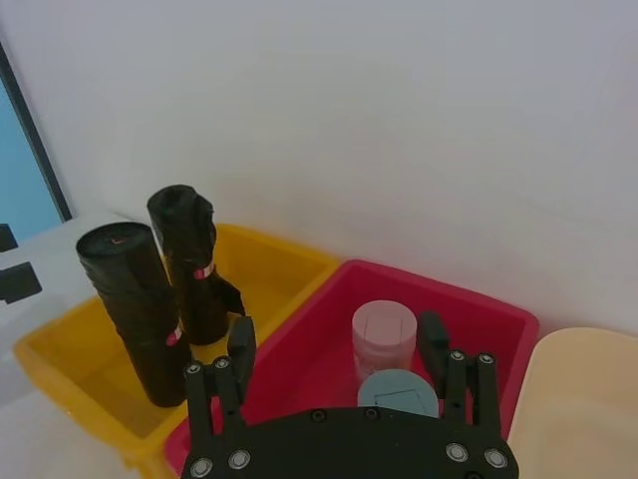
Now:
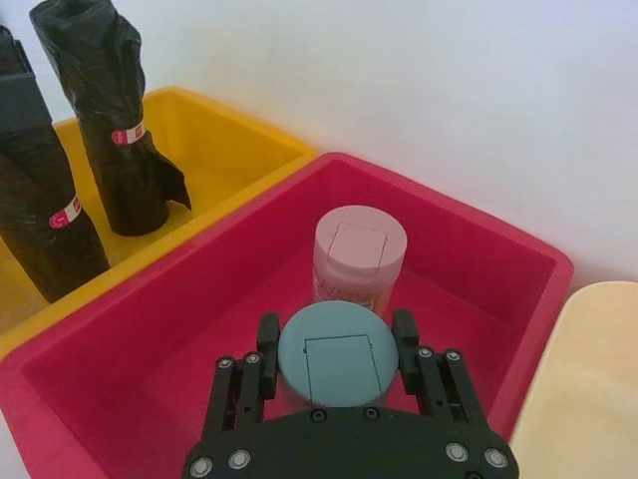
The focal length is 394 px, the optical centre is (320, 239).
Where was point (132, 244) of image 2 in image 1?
[208, 351]
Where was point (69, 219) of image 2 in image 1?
[177, 338]
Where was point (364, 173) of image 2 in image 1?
[376, 273]
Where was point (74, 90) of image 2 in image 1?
[172, 248]
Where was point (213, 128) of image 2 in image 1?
[254, 251]
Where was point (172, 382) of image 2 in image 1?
hidden
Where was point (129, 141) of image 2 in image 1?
[205, 275]
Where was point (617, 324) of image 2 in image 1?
[579, 360]
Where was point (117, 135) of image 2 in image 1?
[197, 273]
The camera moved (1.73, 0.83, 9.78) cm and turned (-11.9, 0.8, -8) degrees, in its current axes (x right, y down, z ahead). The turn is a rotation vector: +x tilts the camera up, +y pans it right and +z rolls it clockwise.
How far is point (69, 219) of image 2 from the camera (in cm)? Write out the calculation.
Same point in image 1: (177, 338)
Lens distortion: small
With the camera's turn undone = (177, 338) rotated by (11.9, -0.8, 8) degrees = (168, 234)
Shift in x = 168 - 69 = 99 px
Pixels from centre = 168 - 320 = -152 px
Depth = (focal length · move right - pixels from centre · move ahead) / shift = (394 · 1.73 - (-152) · 9.78) / 99 = (681.62 - (-1486.56)) / 99 = 2168.18 / 99 = 21.9 cm
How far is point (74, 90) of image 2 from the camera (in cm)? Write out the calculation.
Same point in image 1: (172, 248)
Lens distortion: small
With the camera's turn undone = (172, 248) rotated by (11.9, -0.8, 8) degrees = (168, 143)
Shift in x = 168 - 74 = 94 px
Pixels from centre = 168 - 320 = -152 px
Depth = (focal length · move right - pixels from centre · move ahead) / shift = (394 · 1.73 - (-152) · 9.78) / 94 = (681.62 - (-1486.56)) / 94 = 2168.18 / 94 = 23.1 cm
